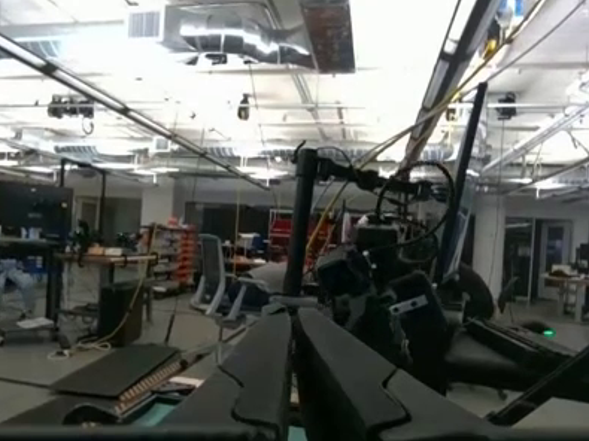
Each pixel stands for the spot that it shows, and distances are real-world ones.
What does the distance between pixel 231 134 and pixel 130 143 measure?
45.33 inches

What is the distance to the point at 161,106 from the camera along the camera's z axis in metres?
5.17

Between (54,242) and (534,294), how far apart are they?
472.6 centimetres

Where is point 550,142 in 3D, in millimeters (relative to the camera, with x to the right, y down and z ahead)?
(2517, -767, 5039)

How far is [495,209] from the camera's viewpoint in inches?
200.94

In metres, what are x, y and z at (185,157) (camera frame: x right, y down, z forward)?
(-1.223, -0.703, 5.331)

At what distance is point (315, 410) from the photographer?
84 mm

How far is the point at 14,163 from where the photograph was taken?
5.26m

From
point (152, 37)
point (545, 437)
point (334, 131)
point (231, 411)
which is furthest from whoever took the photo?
point (334, 131)

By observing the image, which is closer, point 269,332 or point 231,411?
point 231,411

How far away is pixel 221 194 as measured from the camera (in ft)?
17.39

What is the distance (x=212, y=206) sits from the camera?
17.316 feet

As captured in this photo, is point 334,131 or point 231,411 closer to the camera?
point 231,411

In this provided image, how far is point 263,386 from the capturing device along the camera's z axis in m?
0.07

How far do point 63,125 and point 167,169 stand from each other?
4.142ft

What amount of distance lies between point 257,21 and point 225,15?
0.775 feet

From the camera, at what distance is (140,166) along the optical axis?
5.32 meters

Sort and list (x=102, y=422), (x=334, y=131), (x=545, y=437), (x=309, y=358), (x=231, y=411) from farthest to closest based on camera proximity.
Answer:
(x=334, y=131) > (x=102, y=422) > (x=309, y=358) > (x=231, y=411) > (x=545, y=437)

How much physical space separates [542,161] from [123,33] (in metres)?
4.12

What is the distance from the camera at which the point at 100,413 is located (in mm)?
695

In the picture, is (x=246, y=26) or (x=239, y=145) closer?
(x=246, y=26)

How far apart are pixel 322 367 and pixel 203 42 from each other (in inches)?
151.58

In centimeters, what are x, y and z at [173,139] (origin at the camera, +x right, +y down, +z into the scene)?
(-132.6, -88.3, 520.7)
